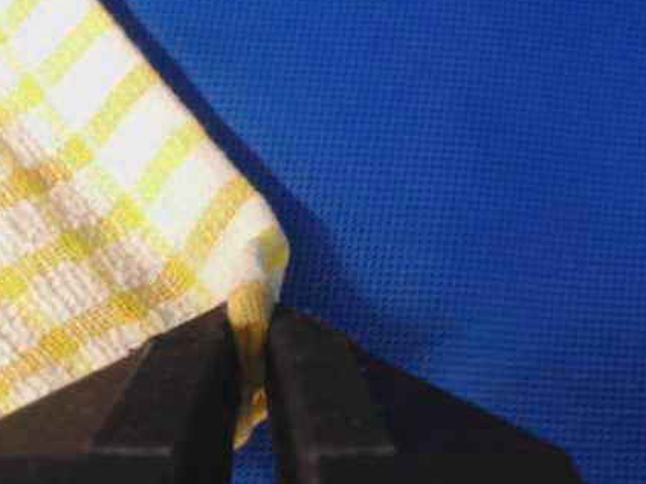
Q1. Work out how far the surface at (521, 345) is from the camera's viewpoint. [centimeters] Return JSON.
A1. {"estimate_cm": 17.1}

Q2. Based on this photo, what's the distance between the surface at (521, 345) and the surface at (585, 173), in centimeters? Return JSON.
A2. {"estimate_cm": 3.3}

Q3. how far between the surface at (599, 278) and the surface at (119, 214)
[centimeters] Return JSON.
A3. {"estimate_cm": 8.5}

Q4. Let me know the depth of the surface at (394, 121). [centimeters] Return JSON.
A4. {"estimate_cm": 18.3}

Q5. Determine whether the surface at (553, 206) is located at a distance greater than 10 cm from the camera. Return JSON.
A5. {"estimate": true}

Q6. What is the true 3D distance from the surface at (553, 206) to the surface at (168, 287), in centimeters? Return JSON.
A6. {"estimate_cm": 6.9}

